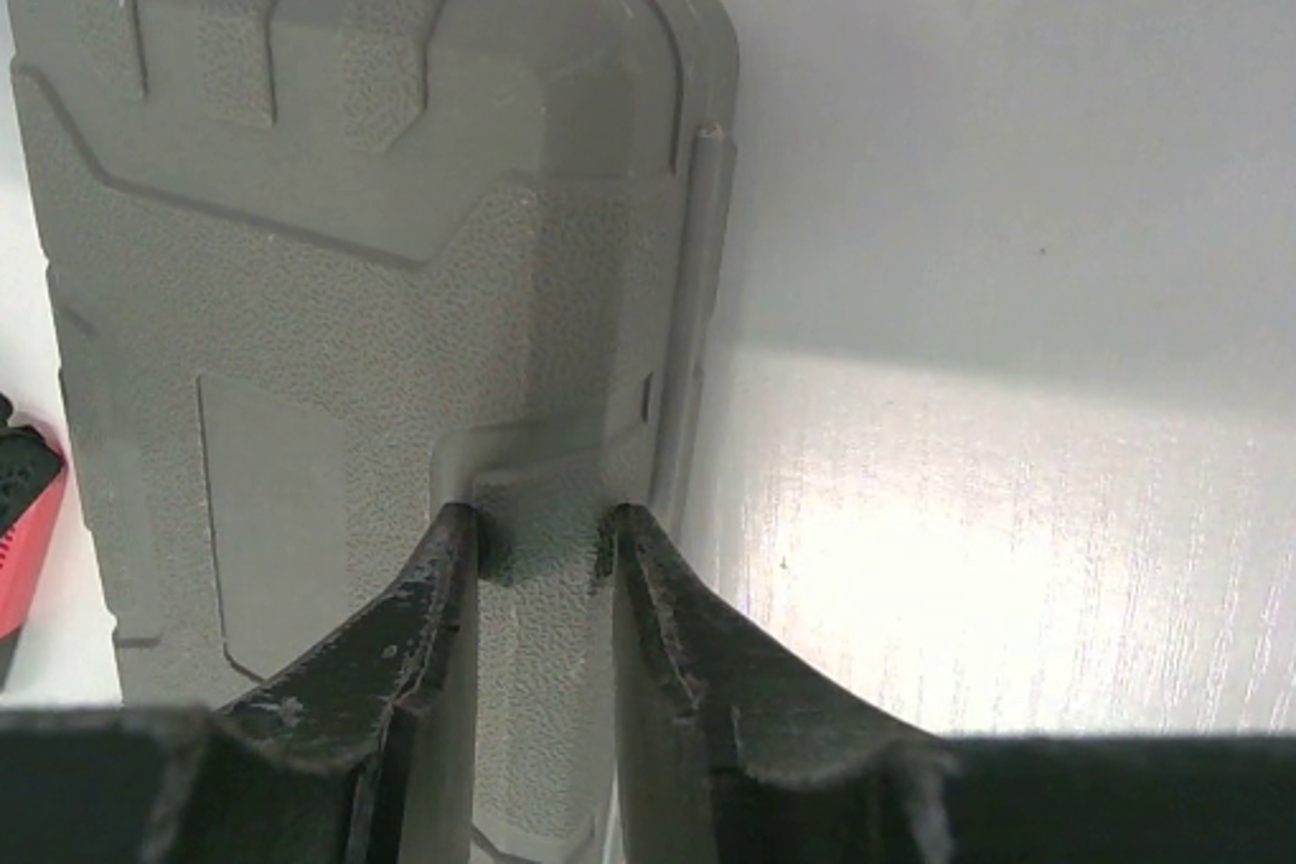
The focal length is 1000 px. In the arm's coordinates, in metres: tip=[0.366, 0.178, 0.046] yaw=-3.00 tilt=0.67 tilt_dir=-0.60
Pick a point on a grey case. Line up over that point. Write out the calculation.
Grey case: at (379, 194)
Spot straight below the gripper: (551, 523)
Gap right in the image: about -0.023 m
Gap up in the image: about 0.048 m
Image right, in the arm's axes = (cos(yaw), sin(yaw)) = (cos(-3.00), sin(-3.00)) = (-0.990, -0.141)
Image up, in the arm's axes = (-sin(yaw), cos(yaw)) = (0.141, -0.990)
Move = gap right * image right + gap up * image up = -0.023 * (-0.990, -0.141) + 0.048 * (0.141, -0.990) = (0.030, -0.044) m
New position = tip + move = (0.366, 0.178) + (0.030, -0.044) = (0.396, 0.134) m
Length of the move = sqrt(0.030^2 + (-0.044)^2) = 0.053 m
Lined up before the move (within 0.02 m)? 0.053 >= 0.02, so no
